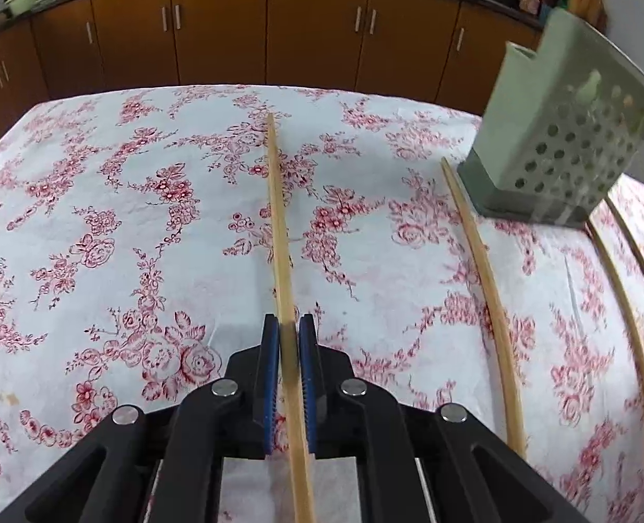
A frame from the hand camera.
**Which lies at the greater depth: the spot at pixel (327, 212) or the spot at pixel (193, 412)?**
The spot at pixel (327, 212) is farther.

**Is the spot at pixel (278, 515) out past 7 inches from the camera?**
nope

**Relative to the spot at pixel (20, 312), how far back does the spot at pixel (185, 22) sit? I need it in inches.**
It's 31.3 inches deeper.

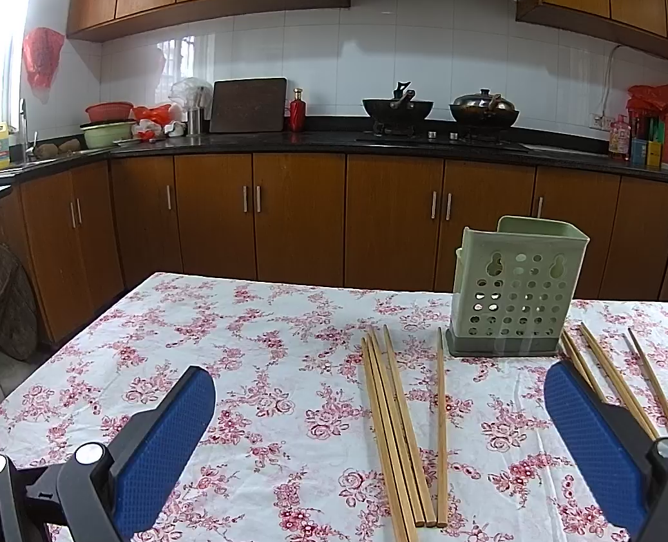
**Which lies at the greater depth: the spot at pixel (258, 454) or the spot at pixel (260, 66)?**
The spot at pixel (260, 66) is farther.

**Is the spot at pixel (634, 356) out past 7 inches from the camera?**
yep

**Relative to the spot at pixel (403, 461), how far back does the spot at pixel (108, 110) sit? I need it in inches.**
It's 59.5 inches deeper.

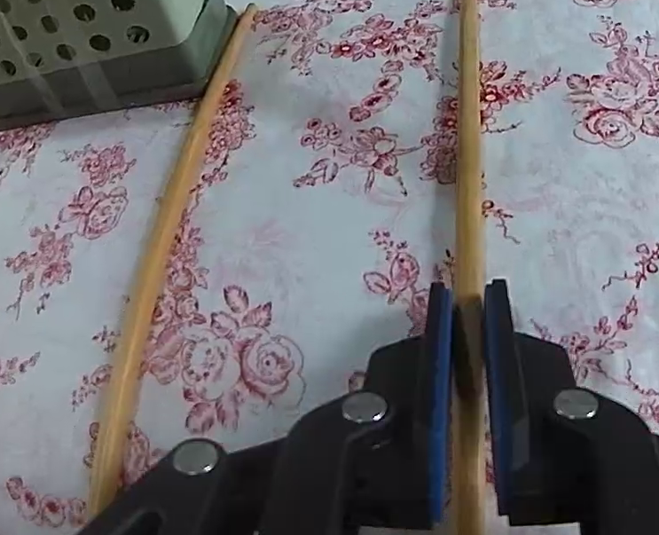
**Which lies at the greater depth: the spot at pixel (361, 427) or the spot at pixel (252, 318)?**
The spot at pixel (252, 318) is farther.

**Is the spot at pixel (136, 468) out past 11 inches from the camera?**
nope

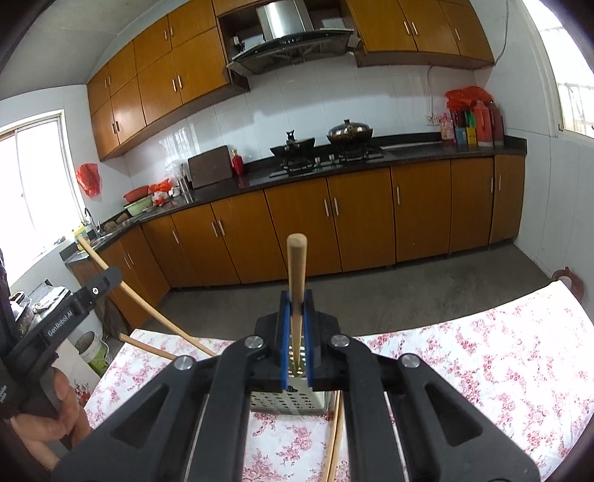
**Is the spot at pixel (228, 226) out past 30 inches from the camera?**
yep

